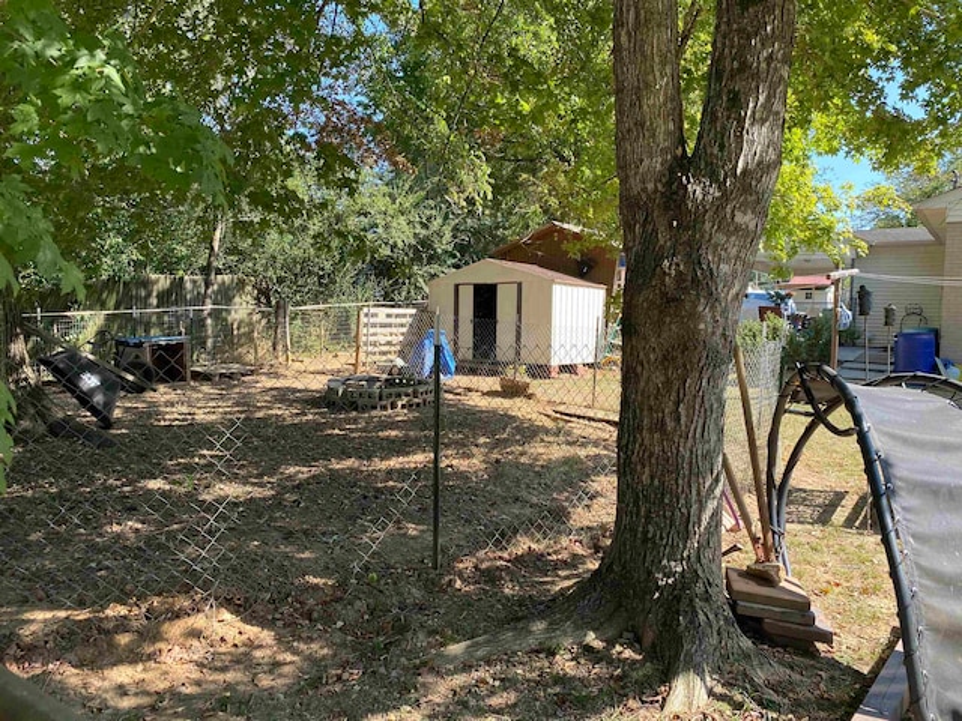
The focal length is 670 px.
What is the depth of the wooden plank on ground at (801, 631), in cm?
346.5
